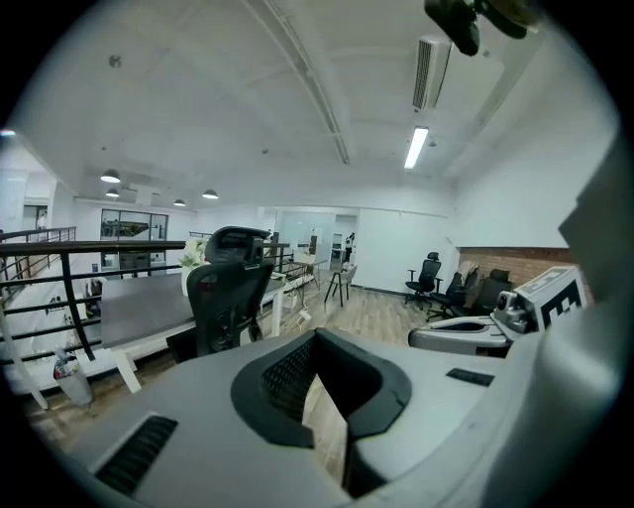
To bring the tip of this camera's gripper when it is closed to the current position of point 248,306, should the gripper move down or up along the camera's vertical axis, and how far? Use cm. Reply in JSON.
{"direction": "down", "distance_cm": 25.6}

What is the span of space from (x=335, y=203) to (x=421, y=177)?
2.379 m

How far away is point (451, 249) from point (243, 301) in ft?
14.110

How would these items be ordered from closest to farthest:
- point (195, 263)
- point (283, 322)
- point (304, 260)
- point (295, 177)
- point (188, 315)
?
point (188, 315), point (195, 263), point (283, 322), point (304, 260), point (295, 177)

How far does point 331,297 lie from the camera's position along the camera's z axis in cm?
304.0

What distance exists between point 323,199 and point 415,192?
7.893ft

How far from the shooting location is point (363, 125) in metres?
2.264

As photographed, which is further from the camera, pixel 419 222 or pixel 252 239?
pixel 419 222

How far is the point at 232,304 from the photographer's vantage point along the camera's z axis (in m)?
0.682

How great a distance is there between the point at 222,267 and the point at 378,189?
393.3cm

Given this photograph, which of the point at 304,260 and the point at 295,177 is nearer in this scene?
the point at 304,260

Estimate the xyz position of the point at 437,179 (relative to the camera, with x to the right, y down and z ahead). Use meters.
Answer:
(3.068, -1.919, 2.964)

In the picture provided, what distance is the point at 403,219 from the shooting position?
3361mm

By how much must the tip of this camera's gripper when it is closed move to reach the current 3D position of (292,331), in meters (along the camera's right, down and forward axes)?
(-0.312, 0.920, 1.626)

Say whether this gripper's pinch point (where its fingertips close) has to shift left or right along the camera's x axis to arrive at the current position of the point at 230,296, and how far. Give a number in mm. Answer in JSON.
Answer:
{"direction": "left", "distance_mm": 427}

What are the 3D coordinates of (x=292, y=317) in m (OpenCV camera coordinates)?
(-0.356, 0.920, 2.078)

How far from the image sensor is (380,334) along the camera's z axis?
1.813 metres

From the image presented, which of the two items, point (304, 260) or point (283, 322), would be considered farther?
point (304, 260)

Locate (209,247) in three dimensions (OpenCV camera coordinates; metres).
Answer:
(-0.419, -0.026, 0.509)

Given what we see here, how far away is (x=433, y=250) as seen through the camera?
122.83 inches

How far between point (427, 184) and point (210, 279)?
4.503 m

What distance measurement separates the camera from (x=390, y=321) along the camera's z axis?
7.134 feet

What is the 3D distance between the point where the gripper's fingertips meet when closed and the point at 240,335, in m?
0.782

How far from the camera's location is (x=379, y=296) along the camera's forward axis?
334.8 centimetres

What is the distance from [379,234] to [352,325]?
8.063 ft

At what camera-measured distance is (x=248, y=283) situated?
0.752 meters

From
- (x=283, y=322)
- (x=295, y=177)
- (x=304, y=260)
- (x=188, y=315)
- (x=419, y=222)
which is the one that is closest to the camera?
(x=188, y=315)
